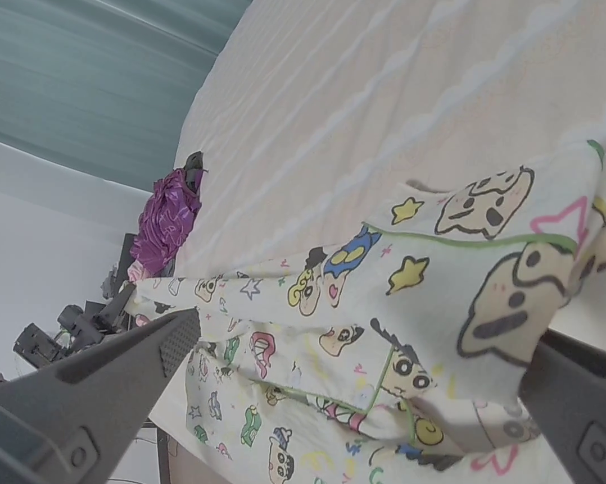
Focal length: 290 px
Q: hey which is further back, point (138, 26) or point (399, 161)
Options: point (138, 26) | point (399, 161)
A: point (138, 26)
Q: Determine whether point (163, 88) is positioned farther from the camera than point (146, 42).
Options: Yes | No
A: Yes
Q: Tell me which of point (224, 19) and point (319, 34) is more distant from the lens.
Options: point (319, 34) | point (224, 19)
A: point (224, 19)
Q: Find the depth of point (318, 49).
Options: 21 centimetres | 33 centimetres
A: 33 centimetres
